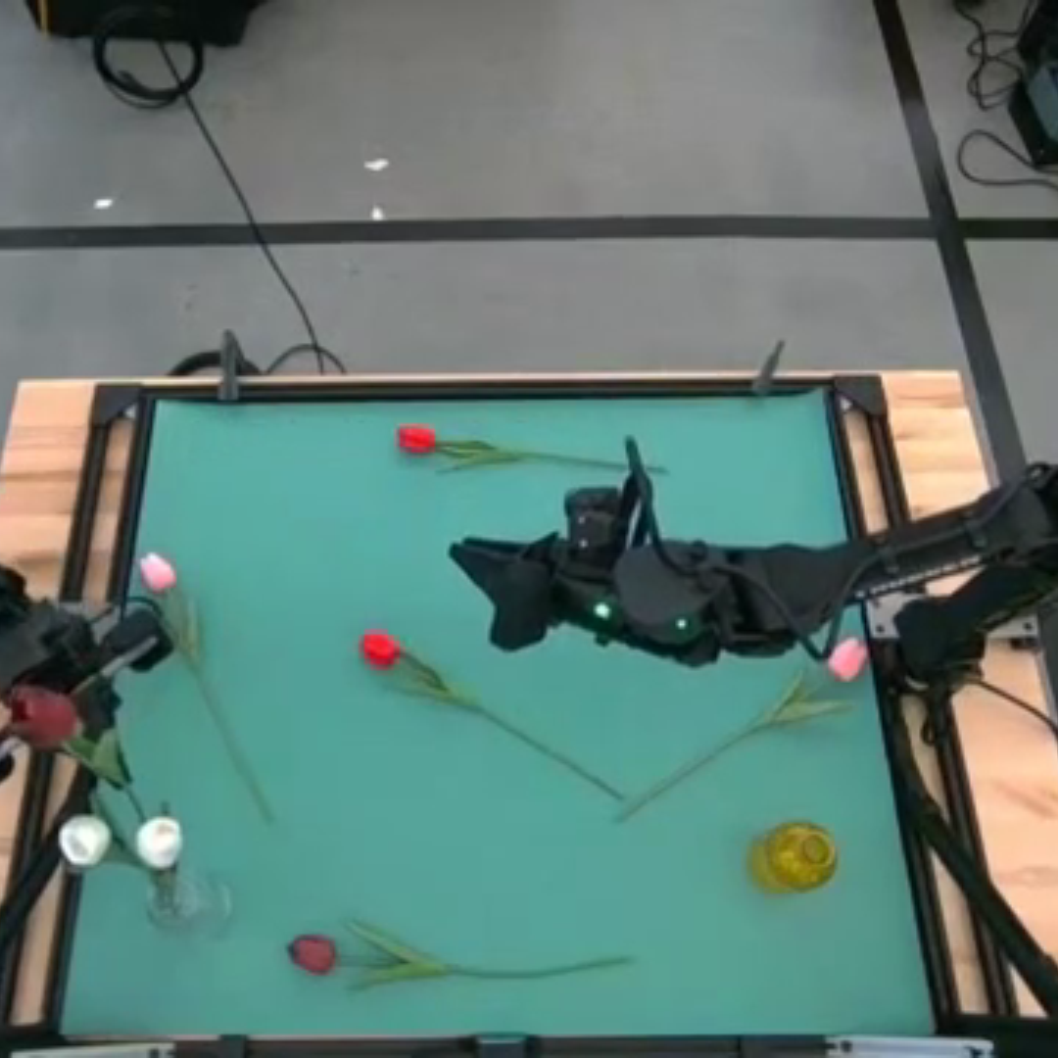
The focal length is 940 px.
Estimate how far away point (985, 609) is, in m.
0.82
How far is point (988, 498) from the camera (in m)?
0.67
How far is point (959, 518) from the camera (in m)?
0.66
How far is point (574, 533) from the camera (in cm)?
69.0
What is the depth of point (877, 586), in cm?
67.2
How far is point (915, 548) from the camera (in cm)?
66.7
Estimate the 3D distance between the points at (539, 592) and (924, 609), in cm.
46.1
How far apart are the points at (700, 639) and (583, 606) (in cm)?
9.1
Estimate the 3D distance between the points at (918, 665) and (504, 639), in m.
0.48
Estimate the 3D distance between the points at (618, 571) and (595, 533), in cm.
4.4
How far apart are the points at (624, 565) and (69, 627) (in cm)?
41.6
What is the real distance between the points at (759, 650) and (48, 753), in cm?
54.3
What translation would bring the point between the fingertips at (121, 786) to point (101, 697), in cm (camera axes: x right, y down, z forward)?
-2.3, -6.3, 1.8
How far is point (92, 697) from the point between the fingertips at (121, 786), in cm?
6.9
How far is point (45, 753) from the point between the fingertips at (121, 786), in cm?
7.2
